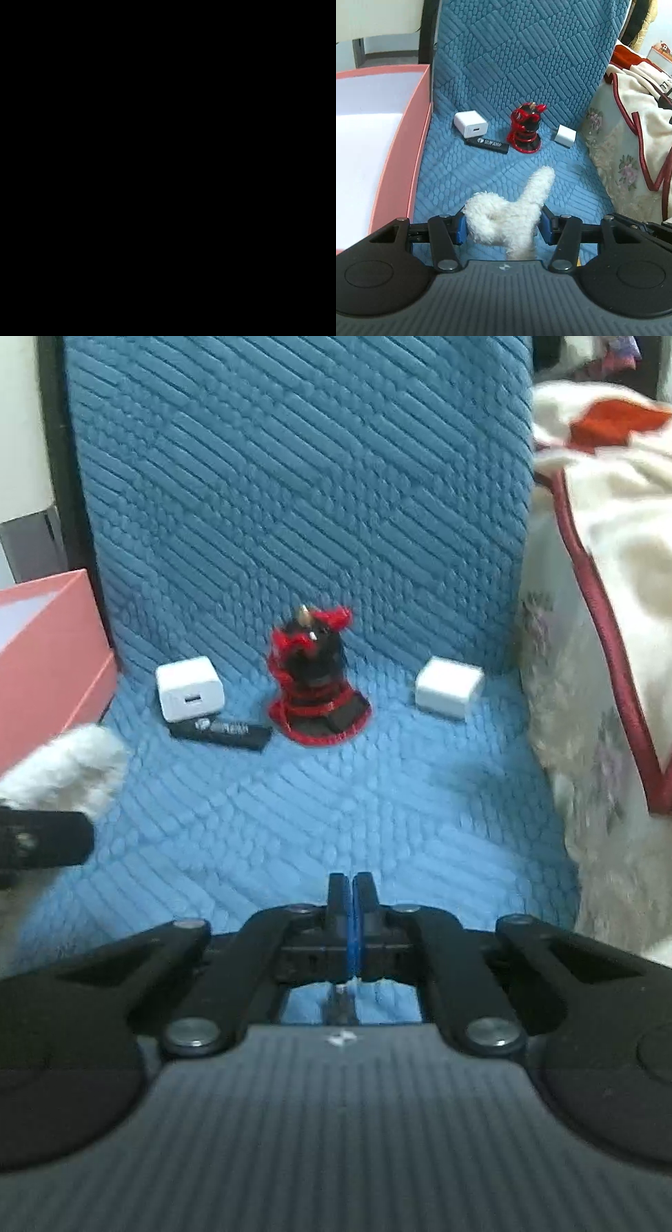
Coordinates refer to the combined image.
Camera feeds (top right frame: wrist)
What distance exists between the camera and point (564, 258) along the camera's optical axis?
2.54 inches

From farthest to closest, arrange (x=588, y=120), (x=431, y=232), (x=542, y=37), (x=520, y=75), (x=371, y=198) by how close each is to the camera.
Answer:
(x=588, y=120), (x=520, y=75), (x=542, y=37), (x=371, y=198), (x=431, y=232)

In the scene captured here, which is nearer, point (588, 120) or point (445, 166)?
point (445, 166)

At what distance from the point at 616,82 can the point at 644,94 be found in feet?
0.228

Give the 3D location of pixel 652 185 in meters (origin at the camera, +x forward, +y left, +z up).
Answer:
(0.246, -0.241, -0.030)

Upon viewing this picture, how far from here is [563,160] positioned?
389mm

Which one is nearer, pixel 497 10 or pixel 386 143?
pixel 497 10

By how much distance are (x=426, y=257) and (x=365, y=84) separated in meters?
0.352

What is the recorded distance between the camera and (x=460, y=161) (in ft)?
1.085

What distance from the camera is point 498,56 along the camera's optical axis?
0.320 meters

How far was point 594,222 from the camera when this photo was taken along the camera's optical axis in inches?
12.02

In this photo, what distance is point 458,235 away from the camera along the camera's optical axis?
0.332 ft

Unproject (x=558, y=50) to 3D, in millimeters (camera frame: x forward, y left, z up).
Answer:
(318, -107, 229)

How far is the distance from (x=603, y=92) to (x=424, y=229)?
0.452 metres

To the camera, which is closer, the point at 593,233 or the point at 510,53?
the point at 593,233

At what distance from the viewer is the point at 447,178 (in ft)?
0.987

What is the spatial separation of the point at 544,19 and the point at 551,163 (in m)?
0.283

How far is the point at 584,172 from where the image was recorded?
0.381m

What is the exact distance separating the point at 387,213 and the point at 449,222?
9.0 cm

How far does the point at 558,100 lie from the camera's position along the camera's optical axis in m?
0.401

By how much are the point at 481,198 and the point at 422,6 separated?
13.89 inches

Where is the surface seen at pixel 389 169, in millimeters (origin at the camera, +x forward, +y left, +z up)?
(160, 108, -2)

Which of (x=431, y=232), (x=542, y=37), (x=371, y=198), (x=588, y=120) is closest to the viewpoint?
(x=431, y=232)
